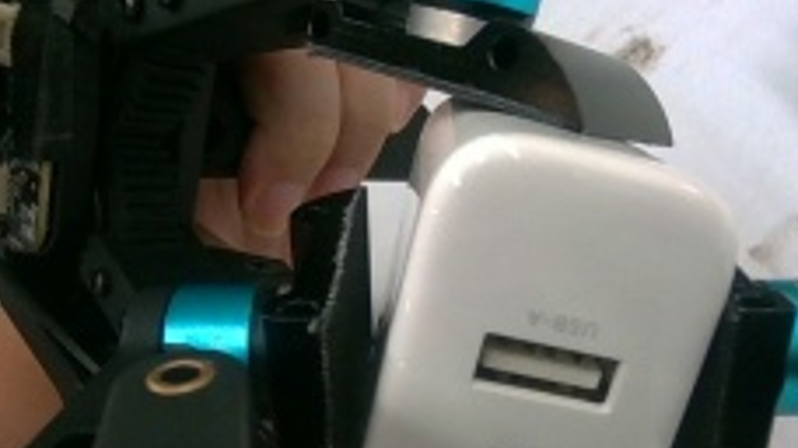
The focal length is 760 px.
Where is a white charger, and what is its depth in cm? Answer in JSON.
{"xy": [558, 302], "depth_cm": 8.8}
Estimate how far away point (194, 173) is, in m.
0.15
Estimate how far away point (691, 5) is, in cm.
32.8
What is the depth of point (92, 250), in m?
0.14
